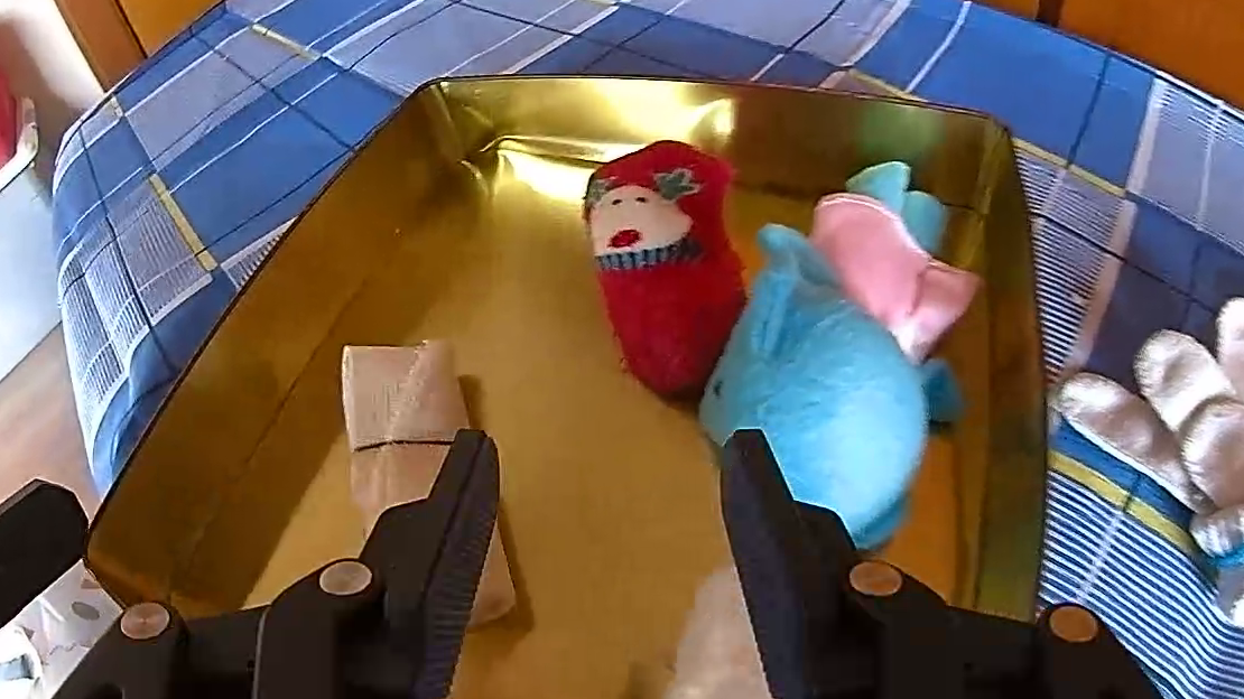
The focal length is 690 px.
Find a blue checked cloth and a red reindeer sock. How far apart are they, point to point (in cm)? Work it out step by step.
Blue checked cloth: pixel (1168, 205), depth: about 25.1 cm
Red reindeer sock: pixel (669, 271), depth: about 23.0 cm
Offset in the image plane: about 25.1 cm
Depth offset = 25.1 - 23.0 = 2.1 cm
Distance = sqrt(offset in the image plane^2 + depth offset^2) = sqrt(25.1^2 + 2.1^2) = 25.2 cm
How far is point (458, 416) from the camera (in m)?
0.232
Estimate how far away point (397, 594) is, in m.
0.074
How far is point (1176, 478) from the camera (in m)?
0.158
